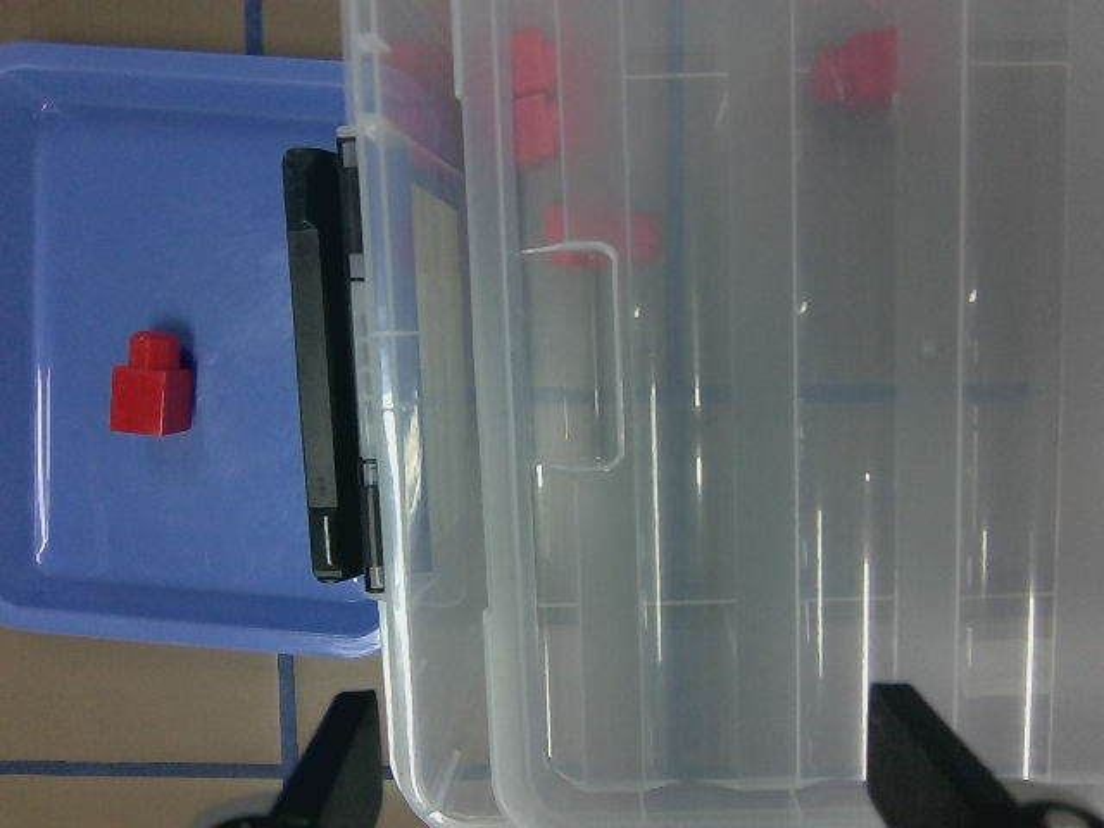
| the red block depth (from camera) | 45.2cm |
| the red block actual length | 5.9cm |
